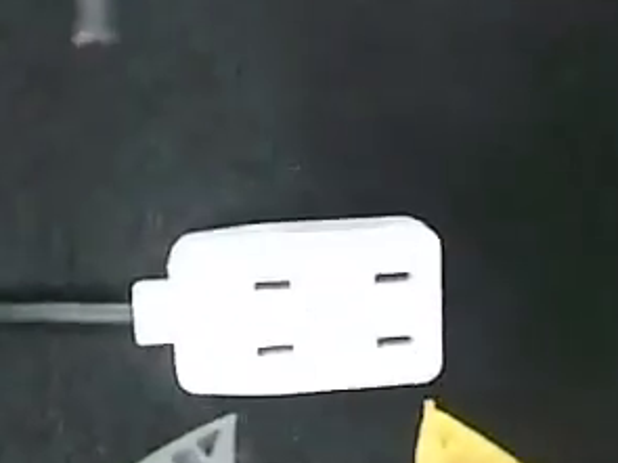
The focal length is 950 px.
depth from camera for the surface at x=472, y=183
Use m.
Roughly 0.20 m.
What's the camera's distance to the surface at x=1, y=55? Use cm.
Roughly 18 cm.
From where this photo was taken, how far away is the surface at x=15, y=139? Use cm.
Roughly 18 cm.
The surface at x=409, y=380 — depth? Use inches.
Roughly 7 in.
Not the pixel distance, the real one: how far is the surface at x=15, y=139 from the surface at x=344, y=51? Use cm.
Roughly 6 cm.
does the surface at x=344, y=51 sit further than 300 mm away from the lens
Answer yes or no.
No.
